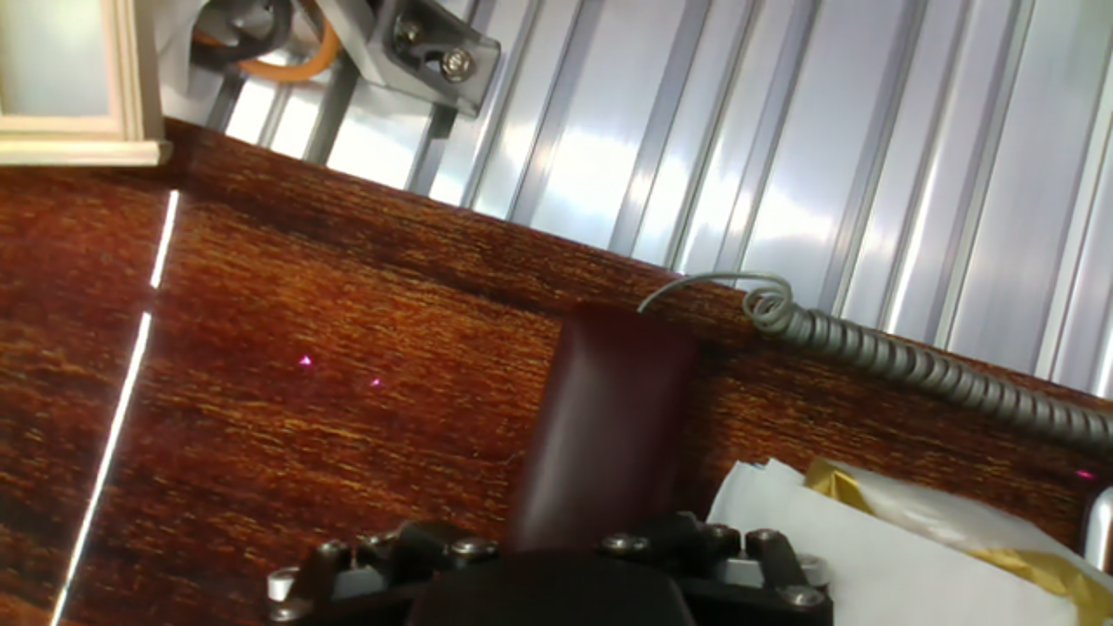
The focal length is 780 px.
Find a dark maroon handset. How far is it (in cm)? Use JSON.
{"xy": [604, 449], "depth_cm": 25.2}
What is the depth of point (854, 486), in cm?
21.2
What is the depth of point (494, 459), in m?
0.277
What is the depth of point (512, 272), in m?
0.285
